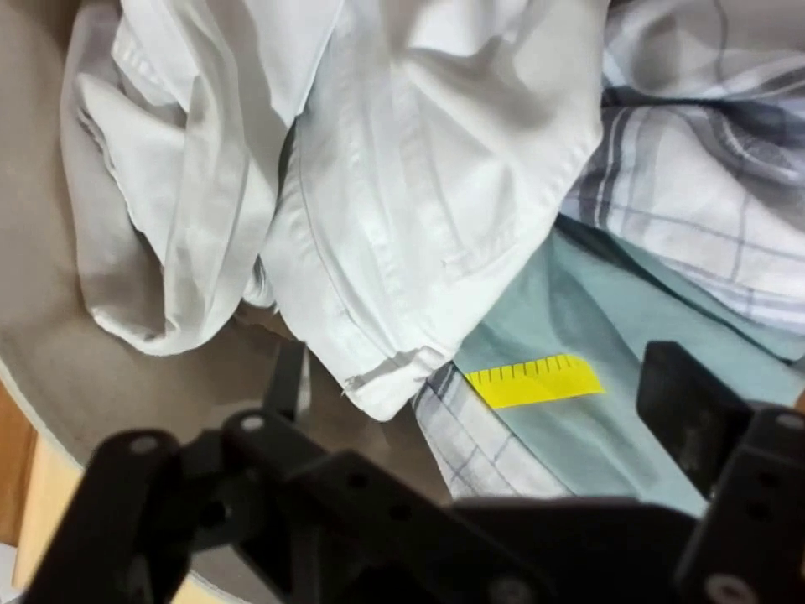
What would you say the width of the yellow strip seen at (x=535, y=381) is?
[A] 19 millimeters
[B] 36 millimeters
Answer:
[A]
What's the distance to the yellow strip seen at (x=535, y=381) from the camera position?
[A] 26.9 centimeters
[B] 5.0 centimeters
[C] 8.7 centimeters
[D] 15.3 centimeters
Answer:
[A]
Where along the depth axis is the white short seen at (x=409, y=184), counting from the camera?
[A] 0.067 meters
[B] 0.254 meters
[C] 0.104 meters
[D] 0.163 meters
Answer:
[B]
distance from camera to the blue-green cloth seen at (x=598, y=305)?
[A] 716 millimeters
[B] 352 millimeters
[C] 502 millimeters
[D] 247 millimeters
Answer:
[D]
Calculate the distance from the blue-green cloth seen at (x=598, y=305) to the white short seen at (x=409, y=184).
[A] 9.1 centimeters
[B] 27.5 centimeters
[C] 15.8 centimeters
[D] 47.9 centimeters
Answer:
[A]
